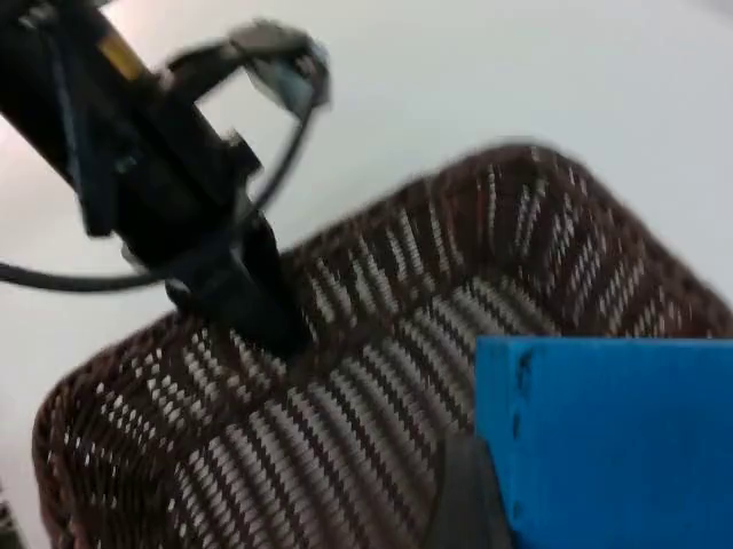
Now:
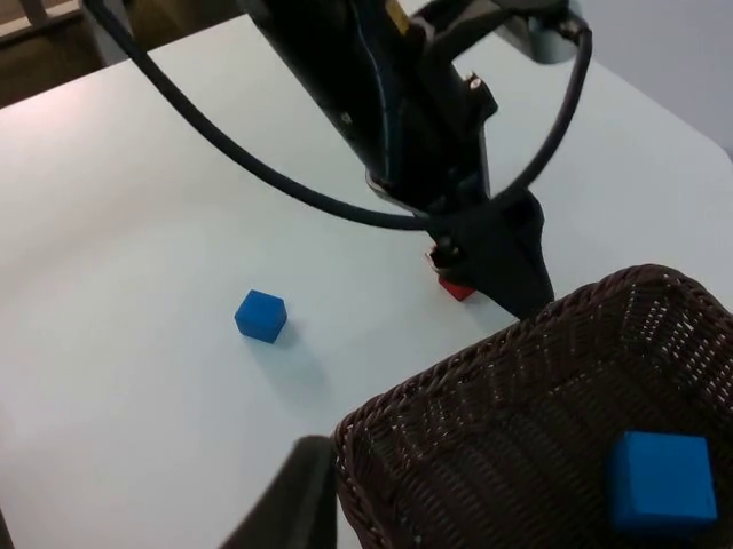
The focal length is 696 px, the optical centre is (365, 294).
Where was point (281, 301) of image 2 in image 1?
hidden
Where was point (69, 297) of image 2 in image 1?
[54, 267]
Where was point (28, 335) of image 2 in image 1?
[16, 310]
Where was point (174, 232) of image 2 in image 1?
hidden
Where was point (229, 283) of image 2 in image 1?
hidden
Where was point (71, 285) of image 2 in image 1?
[55, 254]
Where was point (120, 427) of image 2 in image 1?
hidden
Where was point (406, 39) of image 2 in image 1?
moved
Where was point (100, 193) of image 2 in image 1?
hidden
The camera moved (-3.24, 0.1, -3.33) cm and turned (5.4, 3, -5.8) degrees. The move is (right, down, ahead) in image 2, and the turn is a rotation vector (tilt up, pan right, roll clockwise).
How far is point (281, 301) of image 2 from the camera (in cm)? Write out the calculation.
In image 1: hidden, so can't triangulate
Estimated depth ≈ 55.3 cm
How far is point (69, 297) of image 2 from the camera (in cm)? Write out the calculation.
In image 1: (54, 267)
Lens distortion: small
With the camera's turn undone = (54, 267) rotated by (-5.4, -3, 5.8) degrees = (11, 299)
Parallax in x = 11 - 69 = -58 px
Pixels from centre = 11 - 365 = -354 px
Depth = (focal length · move right - pixels from centre · move ahead) / parallax = (696 · (-3.24) - (-354) · (-3.33)) / (-58) = (-2255.04 - 1178.82) / (-58) = -3433.86 / (-58) = 59.2 cm
